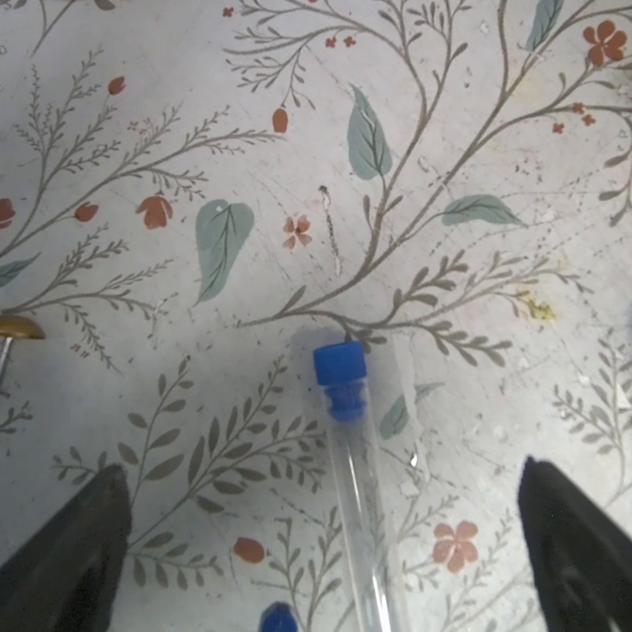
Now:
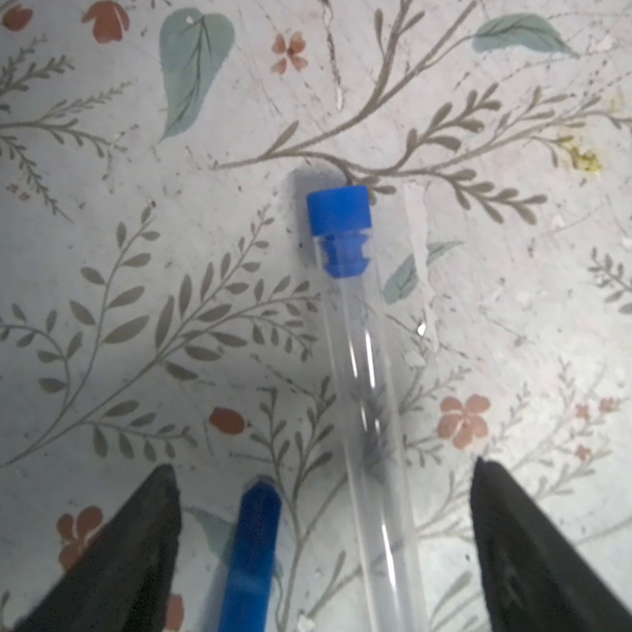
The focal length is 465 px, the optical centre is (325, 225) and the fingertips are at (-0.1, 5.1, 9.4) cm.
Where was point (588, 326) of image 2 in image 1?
[557, 455]
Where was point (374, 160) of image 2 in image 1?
[367, 315]
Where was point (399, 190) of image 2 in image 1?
[389, 340]
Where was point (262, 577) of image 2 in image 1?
out of view
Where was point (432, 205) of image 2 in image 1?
[417, 352]
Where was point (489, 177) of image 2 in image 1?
[463, 327]
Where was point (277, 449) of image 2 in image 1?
[292, 576]
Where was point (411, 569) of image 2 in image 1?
out of view
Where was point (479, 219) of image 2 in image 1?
[457, 362]
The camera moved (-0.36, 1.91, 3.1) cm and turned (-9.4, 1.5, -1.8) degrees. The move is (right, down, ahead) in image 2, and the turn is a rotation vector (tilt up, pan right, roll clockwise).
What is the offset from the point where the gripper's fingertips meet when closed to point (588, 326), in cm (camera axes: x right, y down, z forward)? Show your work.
Match in image 1: (557, 455)
Lens distortion: small
Without the rotation = (557, 455) rotated by (9.4, -1.5, 1.8) degrees = (522, 371)
Parallax in x = 522 − 588 = -66 px
Pixels from centre = 522 − 325 = 197 px
Depth = (focal length × move right − pixels from centre × move ahead) ÷ parallax = (465 × (-0.36) − 197 × 3.1) ÷ (-66) = (-167.4 − 610.7) ÷ (-66) = -778.1 ÷ (-66) = 11.8 cm
Right of the camera ≈ 6.7 cm
Down from the camera ≈ 2.4 cm
From the fingertips = (right, down, depth) − fingertips = (6.7, 2.4, 11.8) − (-0.1, 5.1, 9.4) = (6.8, -2.7, 2.4) cm
Is that point where the fingertips would close? no
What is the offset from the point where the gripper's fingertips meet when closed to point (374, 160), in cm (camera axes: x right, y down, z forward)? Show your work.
Match in image 1: (367, 315)
Lens distortion: small, but non-square pixels can throw off triangulation
Estimated depth ≈ 12.4 cm
Right of the camera = (x − centre x) × depth ÷ focal length = (374 − 325) × 12.4 ÷ 465 = 1.3 cm
Down from the camera = (y − centre y) × depth ÷ focal length = (160 − 225) × 12.4 ÷ 465 = -1.7 cm
From the fingertips = (right, down, depth) − fingertips = (1.3, -1.7, 12.4) − (-0.1, 5.1, 9.4) = (1.4, -6.8, 3.0) cm
Is that point where the fingertips would close? no
